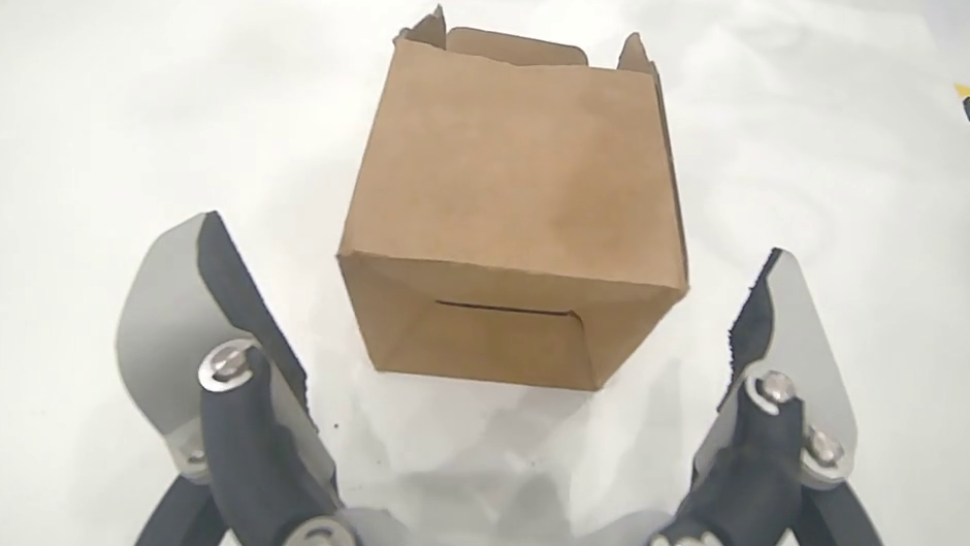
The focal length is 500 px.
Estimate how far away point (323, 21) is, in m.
0.280
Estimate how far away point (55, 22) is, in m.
0.256
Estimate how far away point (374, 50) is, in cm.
26.9
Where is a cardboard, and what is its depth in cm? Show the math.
Location: (511, 242)
Edge pixels: (356, 182), (681, 224)
Apparent size = √((681 − 356)² + (224 − 182)²) = 328 px
Actual size ≈ 7.8 cm
Depth = focal length × actual size ÷ apparent size = 500 × 7.8 ÷ 328 = 11.9 cm
